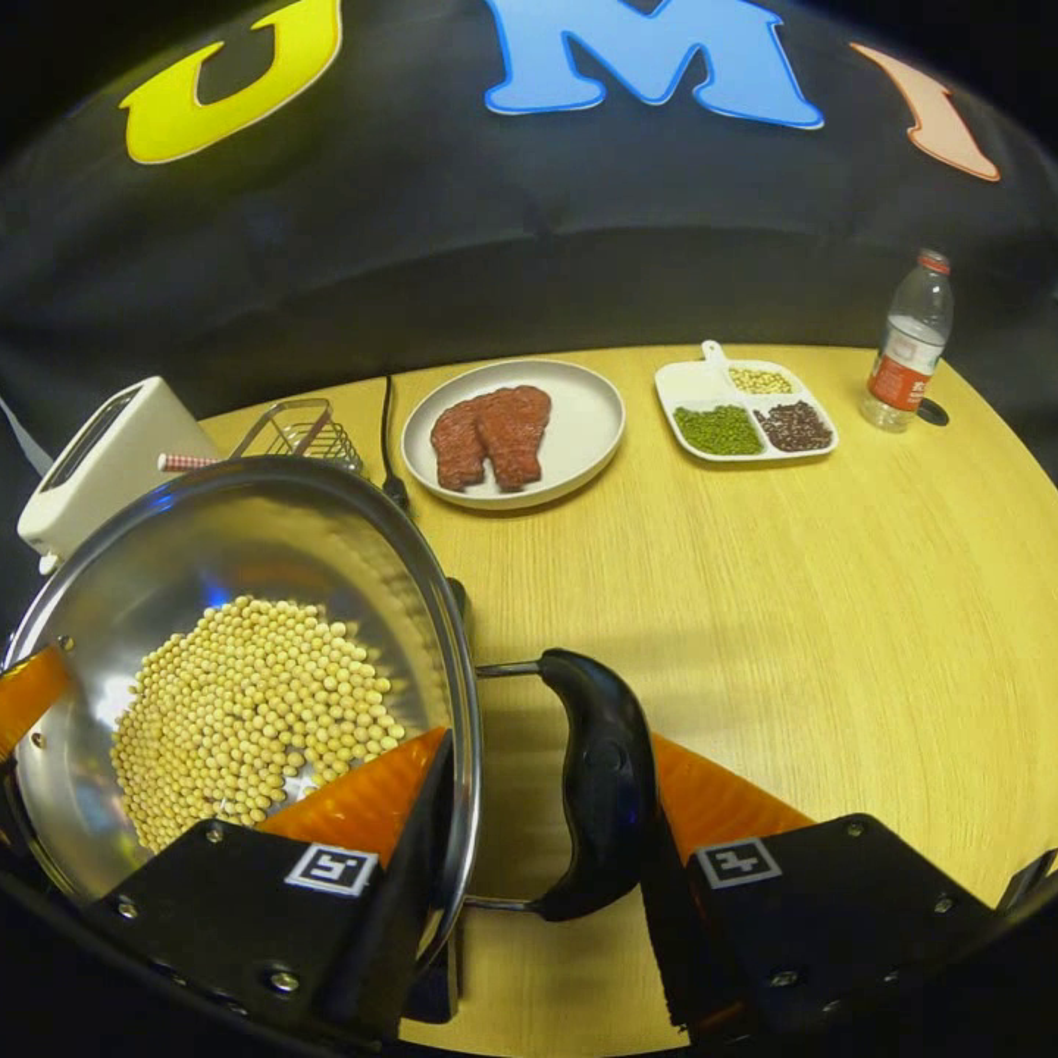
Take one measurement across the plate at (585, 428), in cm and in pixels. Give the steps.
Physical span ≈ 20.4 cm
Opposite edges: (403, 434), (620, 434)
Span in pixels = 620 - 403 = 217 px
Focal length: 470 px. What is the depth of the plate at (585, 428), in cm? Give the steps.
Depth = focal length × physical span / span in pixels = 470 × 20.4 / 217 = 44.2 cm
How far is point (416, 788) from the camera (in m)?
0.100
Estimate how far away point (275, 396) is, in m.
0.557
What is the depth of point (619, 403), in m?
0.406
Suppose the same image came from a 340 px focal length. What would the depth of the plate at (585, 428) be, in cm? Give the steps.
Depth = focal length × physical span / span in pixels = 340 × 20.4 / 217 = 32.0 cm
